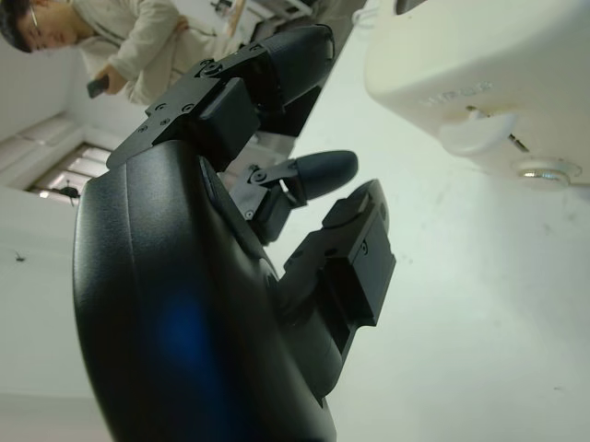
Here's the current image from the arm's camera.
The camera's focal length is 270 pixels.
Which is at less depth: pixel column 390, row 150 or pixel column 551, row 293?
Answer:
pixel column 551, row 293
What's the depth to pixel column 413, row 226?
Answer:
approx. 28.7 centimetres
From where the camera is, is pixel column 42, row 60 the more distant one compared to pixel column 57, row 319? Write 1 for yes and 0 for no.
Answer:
1
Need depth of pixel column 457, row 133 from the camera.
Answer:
approx. 15.3 centimetres
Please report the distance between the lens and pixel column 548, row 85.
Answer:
approx. 11.6 centimetres
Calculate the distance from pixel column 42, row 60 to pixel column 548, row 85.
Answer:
approx. 462.2 centimetres
